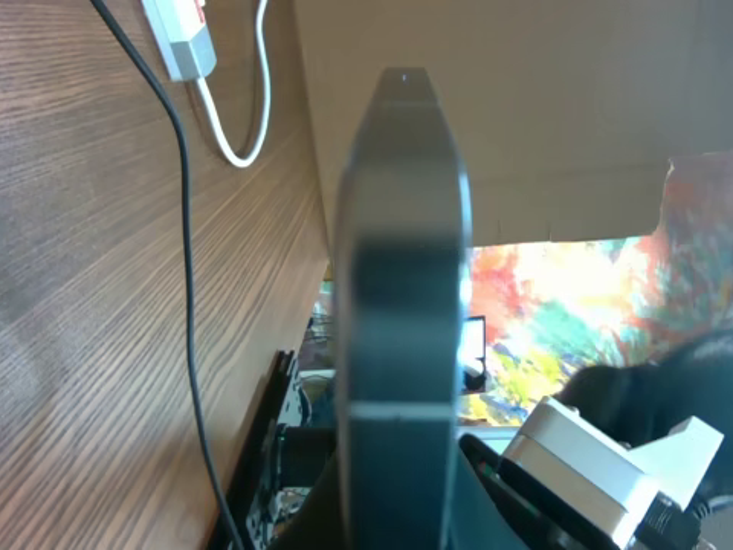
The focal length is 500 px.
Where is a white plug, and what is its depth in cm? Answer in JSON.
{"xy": [184, 54], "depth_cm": 37.0}
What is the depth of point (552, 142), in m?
0.882
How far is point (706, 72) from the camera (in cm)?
82.5
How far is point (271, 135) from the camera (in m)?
0.633
